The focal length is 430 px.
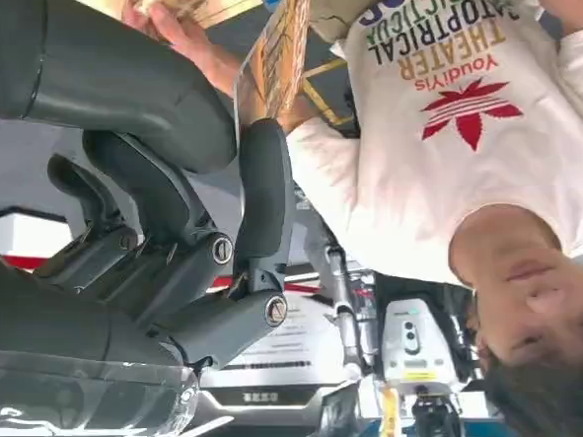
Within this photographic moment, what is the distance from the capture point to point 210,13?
20.99 inches

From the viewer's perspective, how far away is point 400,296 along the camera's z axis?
1861 mm

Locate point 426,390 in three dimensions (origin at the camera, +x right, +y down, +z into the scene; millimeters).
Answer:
(534, 687, 1754)

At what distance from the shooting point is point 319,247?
3.356 meters

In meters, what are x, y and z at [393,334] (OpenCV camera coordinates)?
(0.416, 0.484, 1.816)

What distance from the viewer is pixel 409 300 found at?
1827 mm

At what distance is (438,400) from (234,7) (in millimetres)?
1753

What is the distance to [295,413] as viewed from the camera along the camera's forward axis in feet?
22.794

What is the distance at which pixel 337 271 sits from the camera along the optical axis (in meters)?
2.032

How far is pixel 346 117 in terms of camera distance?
2.542 metres

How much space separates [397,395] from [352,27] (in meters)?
1.501

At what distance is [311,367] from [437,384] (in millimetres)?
5659

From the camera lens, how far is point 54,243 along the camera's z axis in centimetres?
332.2

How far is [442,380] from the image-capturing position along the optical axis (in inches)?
67.77

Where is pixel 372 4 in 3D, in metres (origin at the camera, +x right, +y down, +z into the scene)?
(0.145, -0.390, 0.796)
